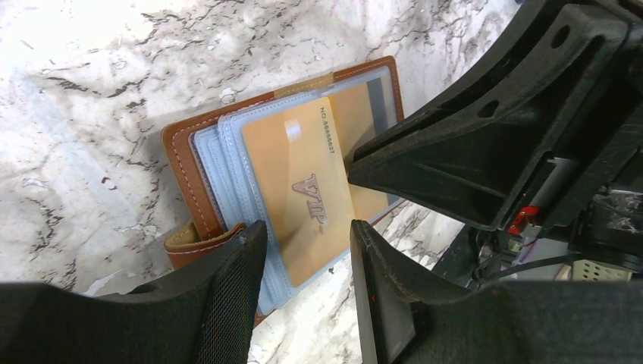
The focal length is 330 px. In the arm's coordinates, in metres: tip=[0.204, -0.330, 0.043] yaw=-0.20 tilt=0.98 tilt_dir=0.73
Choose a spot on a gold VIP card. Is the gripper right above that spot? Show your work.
Gold VIP card: at (303, 193)
Going straight down, the gripper lands at: (289, 220)
Gap right in the image ≈ 0.010 m
Gap up in the image ≈ 0.012 m
Image right, in the arm's axes = (cos(yaw), sin(yaw)) = (cos(-0.20), sin(-0.20)) = (0.980, -0.199)
Image up, in the arm's axes = (-sin(yaw), cos(yaw)) = (0.199, 0.980)
Move = gap right × image right + gap up × image up = 0.010 × (0.980, -0.199) + 0.012 × (0.199, 0.980) = (0.012, 0.010) m
Goal = tip + move = (0.204, -0.330) + (0.012, 0.010) = (0.216, -0.320) m
Distance to move = √(0.012² + 0.010²) = 0.016 m
Lined up (within 0.02 m)? 0.016 < 0.02, so yes
